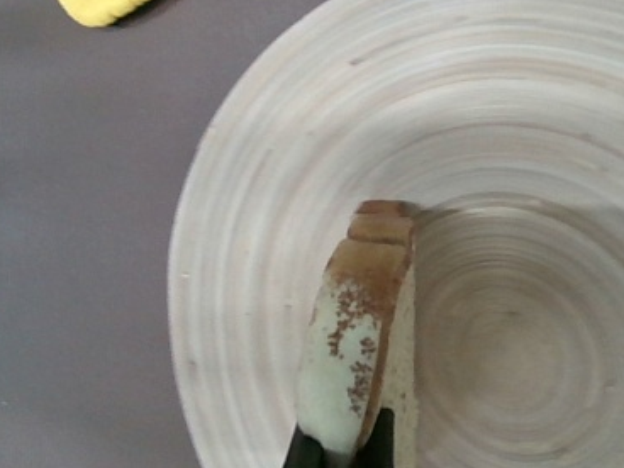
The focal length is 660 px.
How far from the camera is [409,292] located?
17.2cm

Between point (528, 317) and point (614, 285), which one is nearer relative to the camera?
point (614, 285)

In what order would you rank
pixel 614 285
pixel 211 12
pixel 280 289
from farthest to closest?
pixel 211 12 → pixel 280 289 → pixel 614 285

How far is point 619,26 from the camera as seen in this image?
19.4 cm

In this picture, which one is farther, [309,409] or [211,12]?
[211,12]

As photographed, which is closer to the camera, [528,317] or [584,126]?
[584,126]

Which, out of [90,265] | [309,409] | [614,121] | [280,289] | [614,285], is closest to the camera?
[309,409]

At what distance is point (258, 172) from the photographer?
11.38 inches

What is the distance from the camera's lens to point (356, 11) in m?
0.24

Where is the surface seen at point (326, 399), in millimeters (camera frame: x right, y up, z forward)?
(3, -33, 134)

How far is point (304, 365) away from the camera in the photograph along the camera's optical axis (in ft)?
0.45

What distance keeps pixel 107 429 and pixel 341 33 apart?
0.31 m

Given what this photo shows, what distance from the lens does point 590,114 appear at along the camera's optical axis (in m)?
0.21

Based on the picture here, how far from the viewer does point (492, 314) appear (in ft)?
0.89

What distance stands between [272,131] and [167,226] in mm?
122

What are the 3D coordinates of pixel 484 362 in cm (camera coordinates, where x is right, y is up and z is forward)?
(7.4, -5.5, 27.7)

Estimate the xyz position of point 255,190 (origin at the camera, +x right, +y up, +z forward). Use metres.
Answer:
(-0.024, 0.019, 0.293)

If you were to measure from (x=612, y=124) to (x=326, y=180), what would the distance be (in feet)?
0.39

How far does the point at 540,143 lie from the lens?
230 mm

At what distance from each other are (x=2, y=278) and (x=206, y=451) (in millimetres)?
236

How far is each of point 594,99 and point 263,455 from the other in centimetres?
21.8

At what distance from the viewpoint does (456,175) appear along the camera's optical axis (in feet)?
0.84

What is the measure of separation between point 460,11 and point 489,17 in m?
0.01
